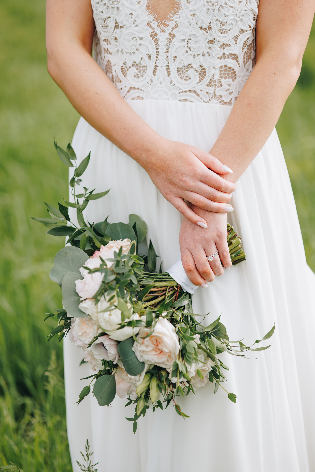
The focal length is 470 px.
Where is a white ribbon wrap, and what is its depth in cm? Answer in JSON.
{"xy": [181, 277], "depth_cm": 80.2}
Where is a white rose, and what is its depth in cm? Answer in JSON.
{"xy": [158, 345], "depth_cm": 71.2}
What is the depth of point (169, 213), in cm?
86.9
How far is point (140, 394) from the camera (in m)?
0.733
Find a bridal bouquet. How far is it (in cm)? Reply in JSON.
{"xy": [132, 310], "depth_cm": 70.6}
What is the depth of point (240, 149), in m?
0.795
